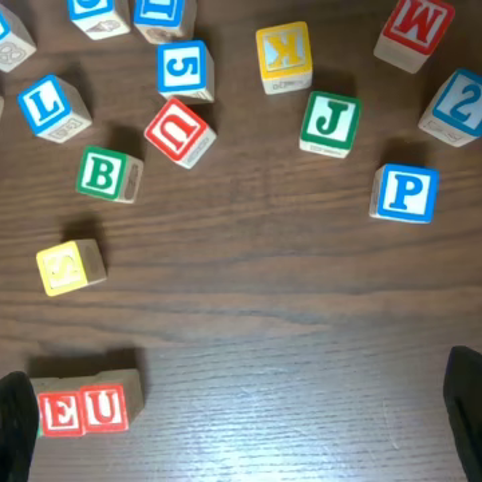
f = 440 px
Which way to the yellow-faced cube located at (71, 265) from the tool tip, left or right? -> Left
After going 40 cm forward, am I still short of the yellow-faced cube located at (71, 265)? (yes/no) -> No
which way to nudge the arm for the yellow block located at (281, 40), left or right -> Right
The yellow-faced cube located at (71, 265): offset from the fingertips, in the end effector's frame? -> 10.1 cm to the left, 6.1 cm down, 17.4 cm forward
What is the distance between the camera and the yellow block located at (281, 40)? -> Around 25.3 cm
